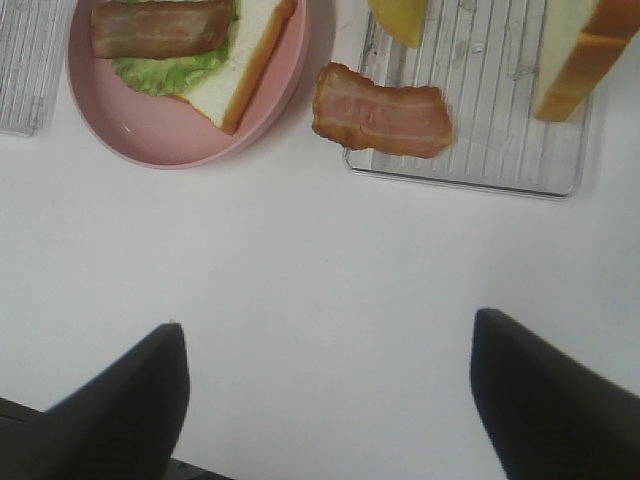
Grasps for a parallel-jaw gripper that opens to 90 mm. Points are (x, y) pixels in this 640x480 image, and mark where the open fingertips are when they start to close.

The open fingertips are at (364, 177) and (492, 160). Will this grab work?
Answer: No

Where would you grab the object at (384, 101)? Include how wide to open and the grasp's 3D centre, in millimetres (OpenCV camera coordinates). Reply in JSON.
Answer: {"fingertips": [[334, 56], [355, 169]], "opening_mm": 70, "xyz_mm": [14, -64, 293]}

